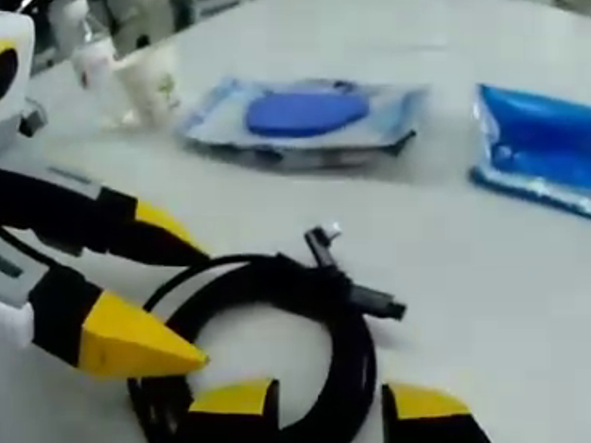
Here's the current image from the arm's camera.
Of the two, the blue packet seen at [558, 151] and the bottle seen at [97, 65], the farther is the bottle.
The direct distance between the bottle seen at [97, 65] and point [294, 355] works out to 0.388 metres.
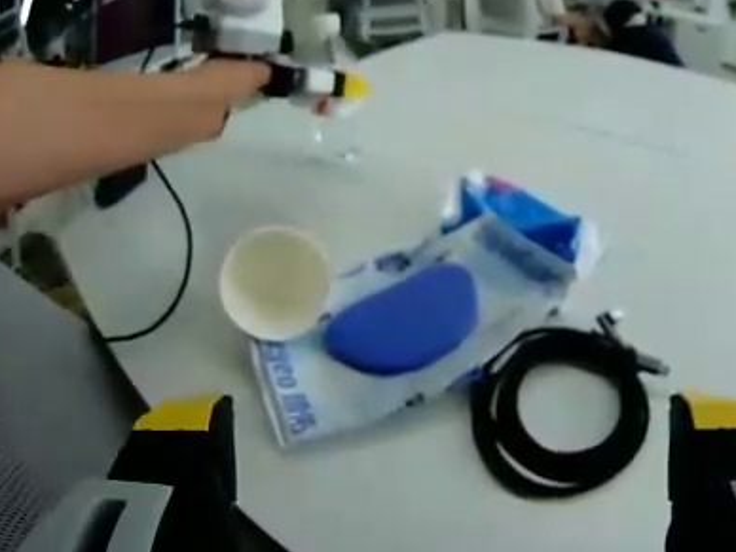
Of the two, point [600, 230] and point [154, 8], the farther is point [154, 8].
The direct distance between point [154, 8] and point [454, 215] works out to 0.700 metres.
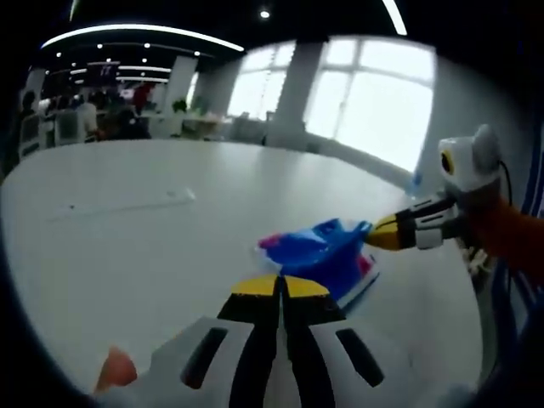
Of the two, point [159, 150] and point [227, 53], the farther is point [227, 53].
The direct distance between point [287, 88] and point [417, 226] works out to 3.189 metres.
